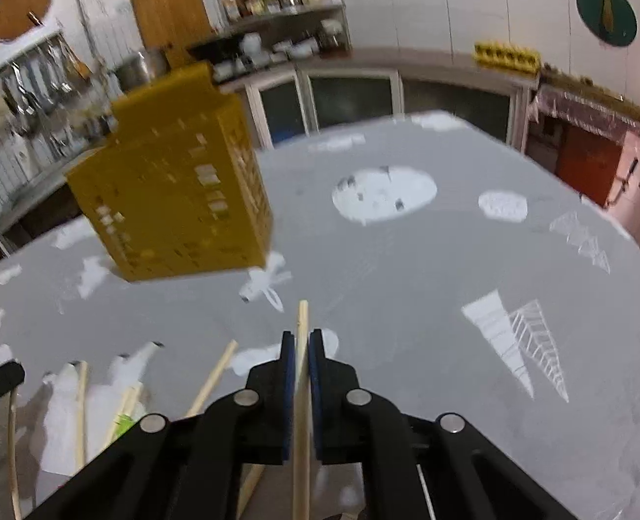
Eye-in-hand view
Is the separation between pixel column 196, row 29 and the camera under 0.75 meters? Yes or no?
no
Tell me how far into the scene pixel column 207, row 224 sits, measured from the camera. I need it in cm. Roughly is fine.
23 centimeters
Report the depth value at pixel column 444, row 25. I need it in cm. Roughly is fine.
115 centimeters
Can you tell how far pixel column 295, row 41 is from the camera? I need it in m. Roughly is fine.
1.63 meters
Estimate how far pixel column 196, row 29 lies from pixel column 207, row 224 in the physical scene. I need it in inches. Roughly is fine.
70 inches
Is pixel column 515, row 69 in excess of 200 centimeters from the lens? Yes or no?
no
